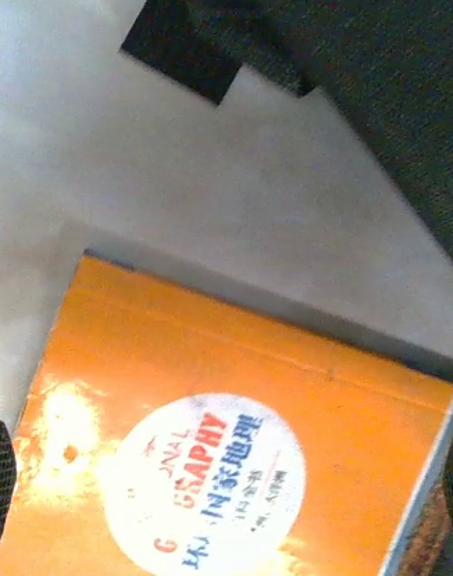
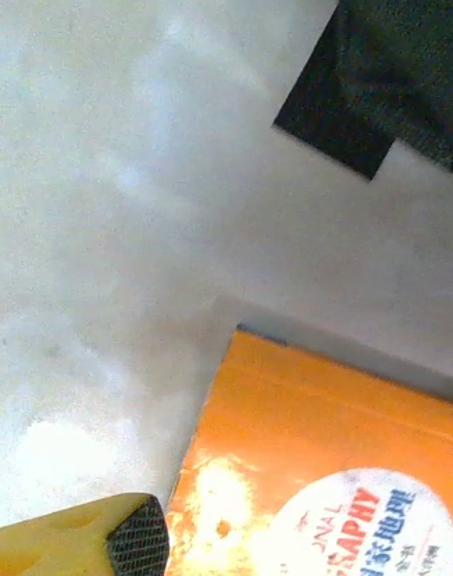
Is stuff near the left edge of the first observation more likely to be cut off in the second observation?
no

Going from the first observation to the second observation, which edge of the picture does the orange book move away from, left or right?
left

